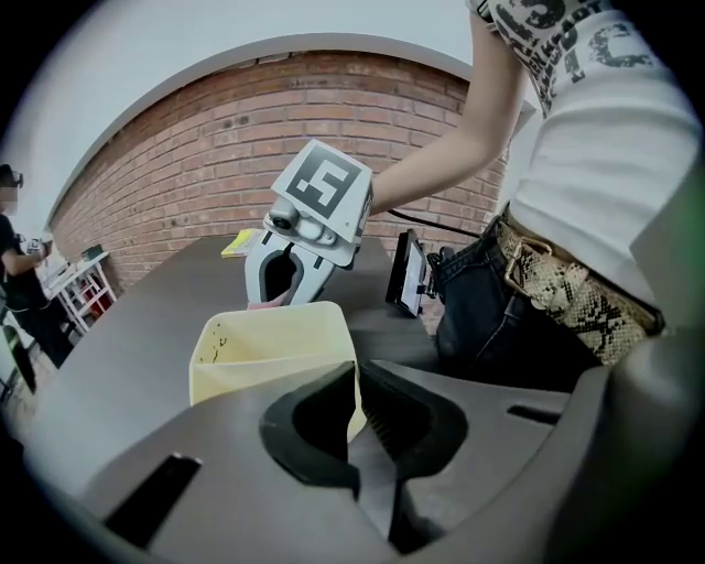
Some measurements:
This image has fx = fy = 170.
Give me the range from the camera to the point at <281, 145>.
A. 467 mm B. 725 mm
A
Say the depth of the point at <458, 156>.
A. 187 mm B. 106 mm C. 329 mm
A
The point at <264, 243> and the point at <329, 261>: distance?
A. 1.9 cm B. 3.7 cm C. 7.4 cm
C
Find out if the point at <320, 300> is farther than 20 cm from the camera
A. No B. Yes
B
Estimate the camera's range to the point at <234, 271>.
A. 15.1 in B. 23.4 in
A
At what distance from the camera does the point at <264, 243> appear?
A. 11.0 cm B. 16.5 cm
B
